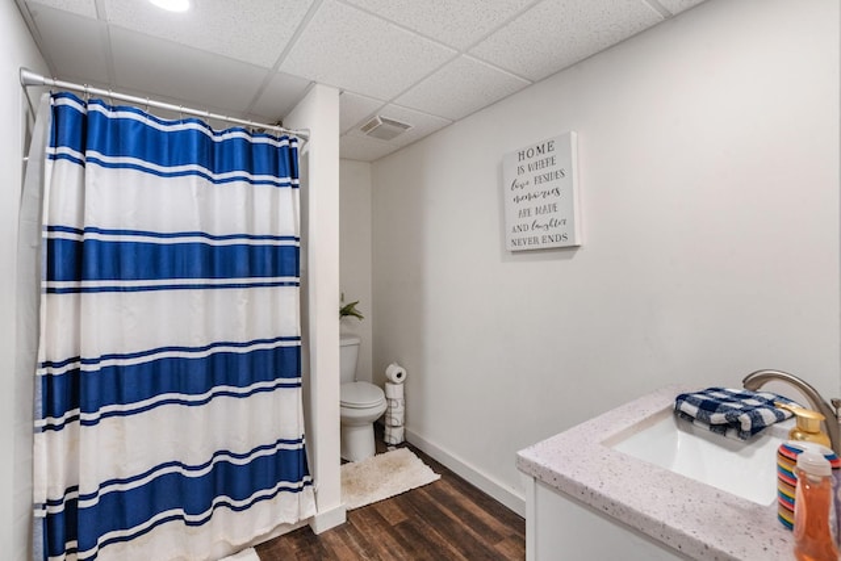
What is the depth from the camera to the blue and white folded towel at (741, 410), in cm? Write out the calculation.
Opposite edges: (673, 403), (792, 419)
Actual size across the line of sight ≈ 31.8 cm
Apparent size = √((792 − 673)² + (419 − 403)²) = 120 px
Focal length ≈ 380 px
Depth = focal length × actual size / apparent size = 380 × 31.8 / 120 = 100.7 cm
